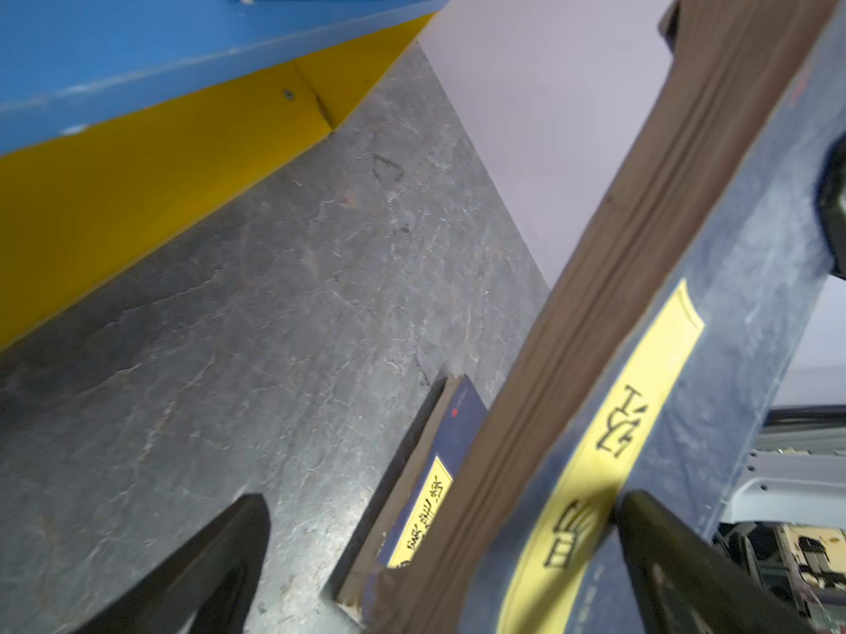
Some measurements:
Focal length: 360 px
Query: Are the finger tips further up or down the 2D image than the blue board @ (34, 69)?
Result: down
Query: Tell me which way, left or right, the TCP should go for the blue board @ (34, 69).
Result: left
